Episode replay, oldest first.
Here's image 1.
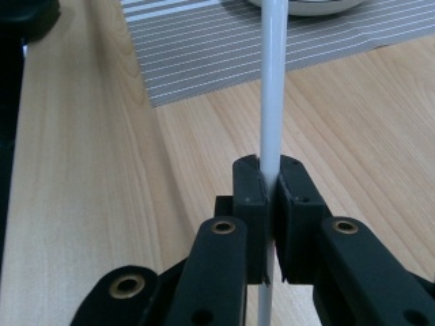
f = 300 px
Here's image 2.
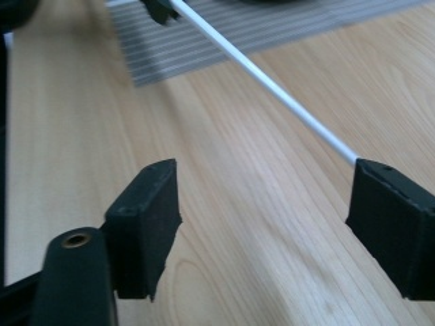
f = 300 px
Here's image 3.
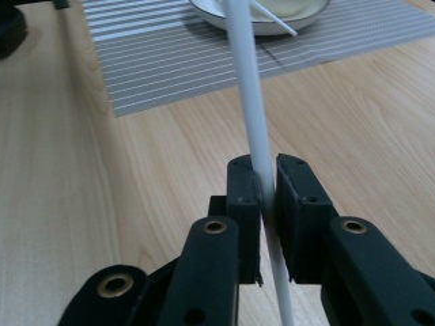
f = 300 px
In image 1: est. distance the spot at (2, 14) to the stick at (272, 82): 342 mm
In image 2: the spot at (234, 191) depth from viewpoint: 202 mm
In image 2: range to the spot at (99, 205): 204 mm
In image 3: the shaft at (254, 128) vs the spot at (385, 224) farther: the spot at (385, 224)
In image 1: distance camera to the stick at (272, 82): 80 mm
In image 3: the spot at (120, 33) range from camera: 372 mm
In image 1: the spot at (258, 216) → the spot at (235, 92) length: 190 mm
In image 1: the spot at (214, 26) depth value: 321 mm
